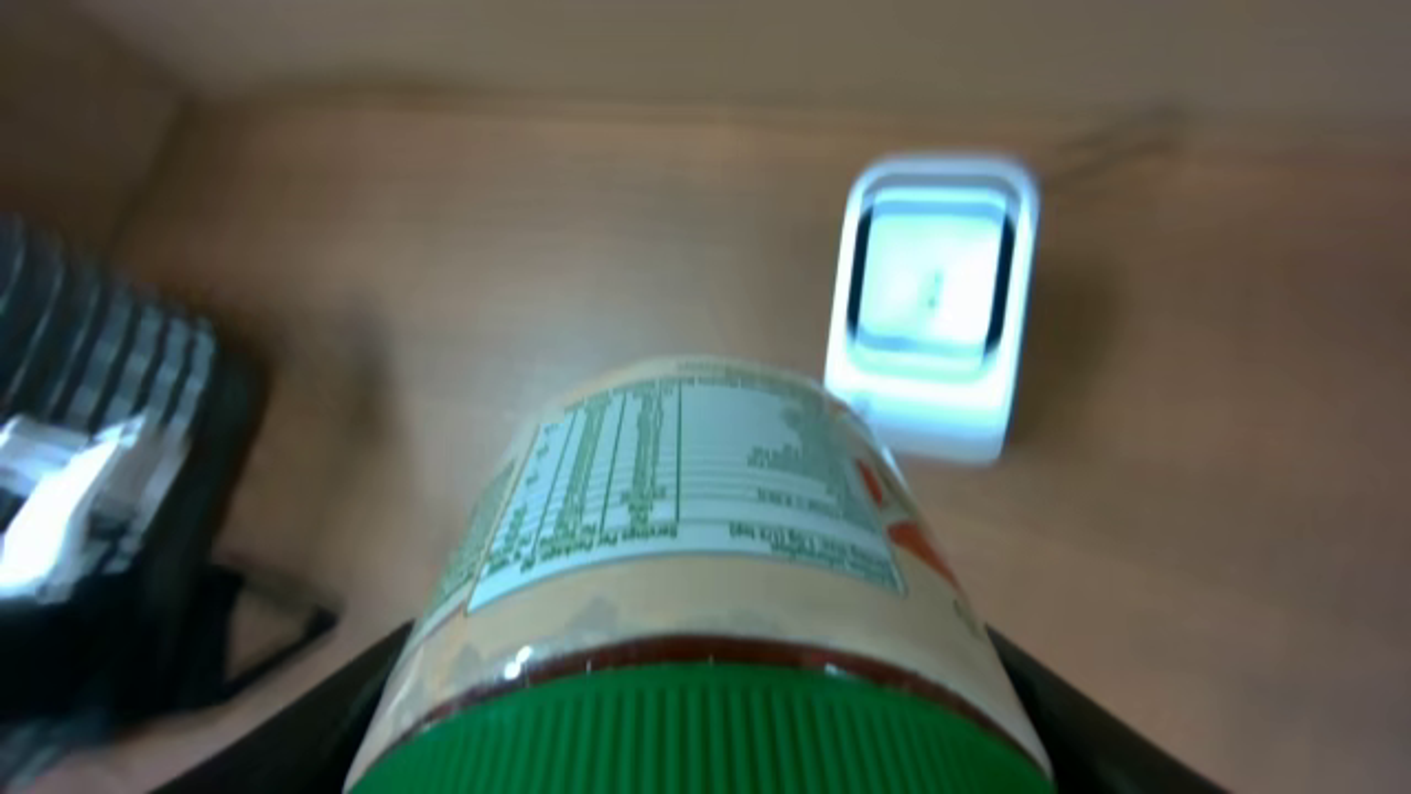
what length is the scanner at <938, 298>
It's about 0.149 metres long.

Estimate the camera's range to the scanner at <938, 298>.
Maybe 0.339 metres.

Measure the straight-line distance from the jar at <706, 576> to the scanner at <938, 298>.
Best guess: 0.308 metres.

